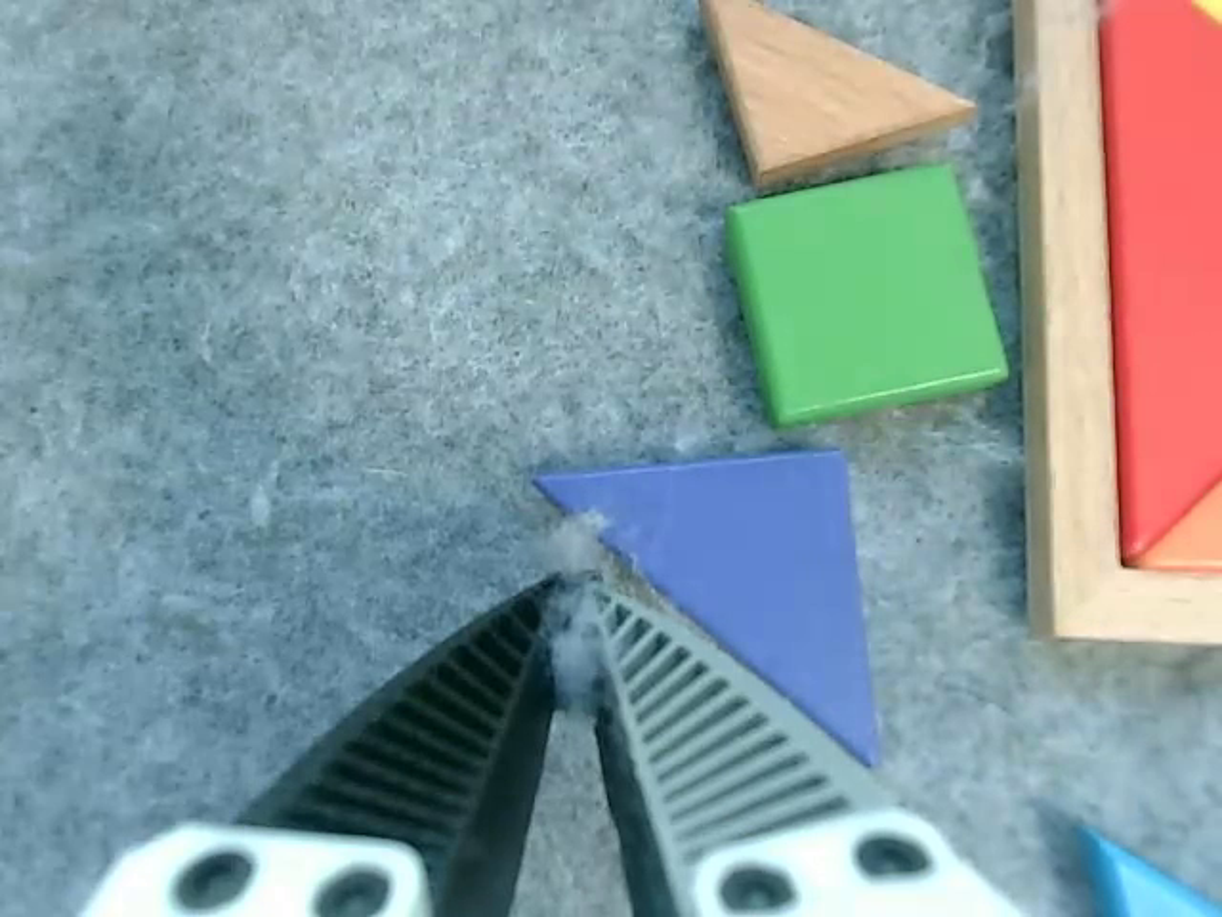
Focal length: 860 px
<question>Find the depth of the green square. Answer in mm. Roughly is fine.</question>
<answer>130 millimeters or so.</answer>
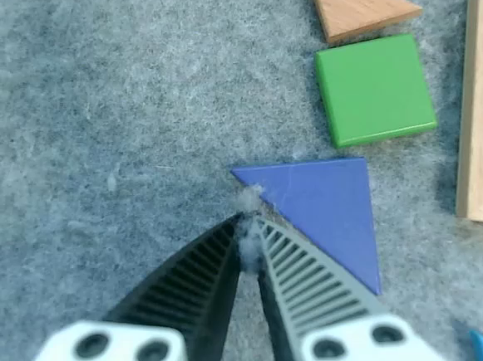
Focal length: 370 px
<question>Find the depth of the dark blue triangle at <322, 195>. Answer in mm. Roughly is fine.</question>
<answer>127 millimeters or so.</answer>
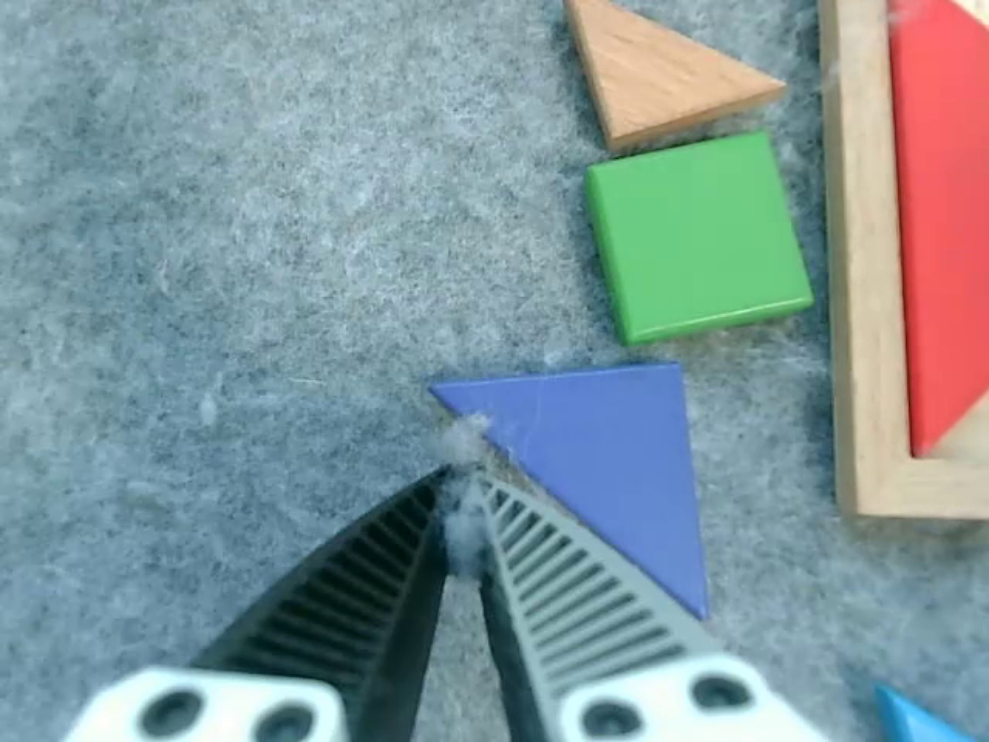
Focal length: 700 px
<question>Find the depth of the green square. Answer in mm. Roughly is fine.</question>
<answer>129 millimeters or so.</answer>
